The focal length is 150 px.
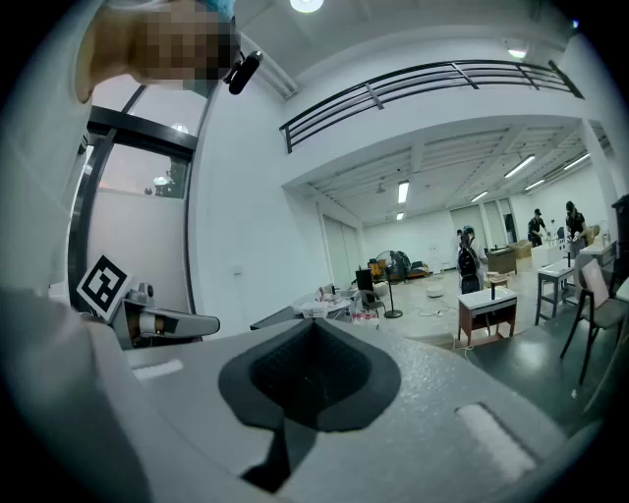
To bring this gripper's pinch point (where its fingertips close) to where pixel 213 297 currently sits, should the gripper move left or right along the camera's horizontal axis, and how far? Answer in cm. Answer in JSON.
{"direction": "left", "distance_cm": 78.4}

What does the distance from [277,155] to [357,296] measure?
8.817 ft

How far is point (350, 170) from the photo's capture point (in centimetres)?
234.4

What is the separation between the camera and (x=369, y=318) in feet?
5.42

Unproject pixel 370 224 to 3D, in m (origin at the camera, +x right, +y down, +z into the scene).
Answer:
(2.406, -0.961, 6.030)

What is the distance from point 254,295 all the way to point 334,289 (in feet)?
5.58

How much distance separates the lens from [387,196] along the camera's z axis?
11.996ft

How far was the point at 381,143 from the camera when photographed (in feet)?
4.59

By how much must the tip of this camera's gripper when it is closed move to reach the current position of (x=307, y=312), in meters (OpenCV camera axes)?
(-0.028, 0.335, 0.730)

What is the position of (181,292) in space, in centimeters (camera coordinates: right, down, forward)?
(-113.7, 39.0, 101.3)

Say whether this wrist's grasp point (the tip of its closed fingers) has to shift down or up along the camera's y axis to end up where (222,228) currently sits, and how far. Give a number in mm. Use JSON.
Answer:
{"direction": "up", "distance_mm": 222}

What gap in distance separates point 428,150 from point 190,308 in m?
3.74

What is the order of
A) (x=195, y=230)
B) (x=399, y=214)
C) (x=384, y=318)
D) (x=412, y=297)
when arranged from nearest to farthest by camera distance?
(x=195, y=230), (x=384, y=318), (x=412, y=297), (x=399, y=214)

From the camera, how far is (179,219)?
43.50 inches

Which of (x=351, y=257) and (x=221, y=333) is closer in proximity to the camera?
(x=221, y=333)

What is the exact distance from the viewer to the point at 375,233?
6.06 m

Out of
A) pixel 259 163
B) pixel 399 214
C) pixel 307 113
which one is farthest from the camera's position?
pixel 399 214

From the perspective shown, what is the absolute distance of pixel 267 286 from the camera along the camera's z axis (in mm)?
1543

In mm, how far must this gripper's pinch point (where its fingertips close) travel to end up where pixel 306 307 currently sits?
793

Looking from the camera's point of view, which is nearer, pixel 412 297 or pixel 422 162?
pixel 422 162

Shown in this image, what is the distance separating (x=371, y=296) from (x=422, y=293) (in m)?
1.76

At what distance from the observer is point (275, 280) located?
1.66m

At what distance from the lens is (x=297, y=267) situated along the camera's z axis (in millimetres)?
2055

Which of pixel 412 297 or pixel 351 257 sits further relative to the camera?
pixel 351 257

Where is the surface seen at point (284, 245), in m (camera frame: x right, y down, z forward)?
(-0.371, -0.027, 1.918)

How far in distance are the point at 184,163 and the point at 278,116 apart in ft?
7.20

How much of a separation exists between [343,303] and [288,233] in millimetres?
1290
